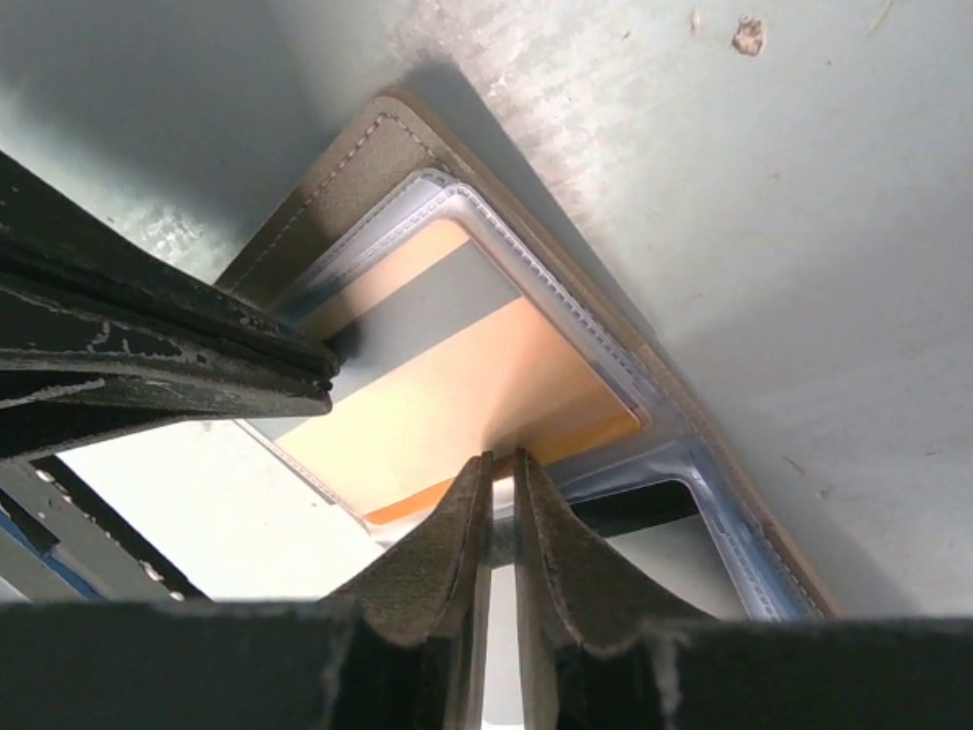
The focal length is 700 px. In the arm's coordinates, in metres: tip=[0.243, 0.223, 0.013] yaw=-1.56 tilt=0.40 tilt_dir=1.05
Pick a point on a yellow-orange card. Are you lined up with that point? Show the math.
Yellow-orange card: at (466, 382)
Where the gripper would land: (509, 456)
Offset right in the image ≈ -0.007 m
Offset up in the image ≈ 0.022 m
Image right, in the arm's axes = (cos(yaw), sin(yaw)) = (cos(-1.56), sin(-1.56)) = (0.011, -1.000)
Image up, in the arm's axes = (-sin(yaw), cos(yaw)) = (1.000, 0.011)
Move = offset right * image right + offset up * image up = -0.007 * (0.011, -1.000) + 0.022 * (1.000, 0.011) = (0.022, 0.007) m
Goal = tip + move = (0.243, 0.223) + (0.022, 0.007) = (0.265, 0.230) m
Distance to move = sqrt(0.022^2 + 0.007^2) = 0.023 m
Lined up (within 0.02 m)? 0.023 >= 0.02, so no
